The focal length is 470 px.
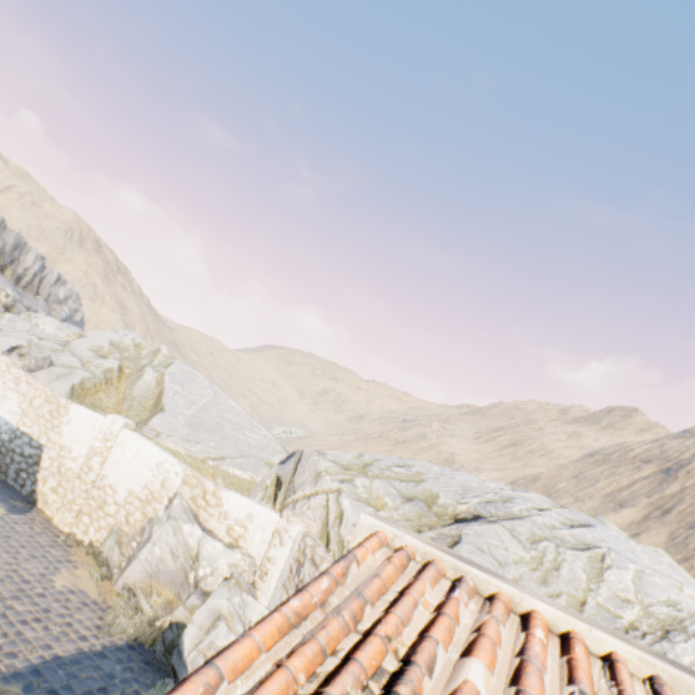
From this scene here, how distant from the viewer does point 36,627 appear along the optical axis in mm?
7993

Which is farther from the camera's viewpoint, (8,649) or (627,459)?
(627,459)

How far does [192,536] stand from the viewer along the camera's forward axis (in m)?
10.6

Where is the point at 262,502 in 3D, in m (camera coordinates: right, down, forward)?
(-2.39, 4.27, 13.01)

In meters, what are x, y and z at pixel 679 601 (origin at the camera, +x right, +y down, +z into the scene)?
(7.85, 6.05, 12.08)

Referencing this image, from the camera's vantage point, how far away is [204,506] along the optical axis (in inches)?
444

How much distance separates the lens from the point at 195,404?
19519 millimetres

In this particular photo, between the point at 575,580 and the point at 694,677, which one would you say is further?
the point at 575,580

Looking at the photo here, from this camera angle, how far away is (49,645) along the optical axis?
304 inches

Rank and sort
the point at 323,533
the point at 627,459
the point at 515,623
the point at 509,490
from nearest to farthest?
the point at 515,623
the point at 323,533
the point at 509,490
the point at 627,459

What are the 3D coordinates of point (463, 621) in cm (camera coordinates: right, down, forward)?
(58, 140, 250)

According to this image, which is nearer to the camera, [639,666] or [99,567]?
[639,666]

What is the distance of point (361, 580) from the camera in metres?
2.61

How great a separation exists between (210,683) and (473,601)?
1.59 metres

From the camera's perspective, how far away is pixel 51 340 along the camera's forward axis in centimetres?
2533

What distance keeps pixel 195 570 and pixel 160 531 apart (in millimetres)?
1309

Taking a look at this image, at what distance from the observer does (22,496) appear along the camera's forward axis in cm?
1335

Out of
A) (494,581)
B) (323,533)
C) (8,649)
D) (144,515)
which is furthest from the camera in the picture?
(144,515)

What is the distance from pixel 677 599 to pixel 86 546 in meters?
14.7

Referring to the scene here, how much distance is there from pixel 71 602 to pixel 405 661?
10.00 metres

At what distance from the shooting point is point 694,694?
238cm

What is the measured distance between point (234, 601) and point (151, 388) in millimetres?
13940

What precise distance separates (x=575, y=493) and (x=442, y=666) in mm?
57432
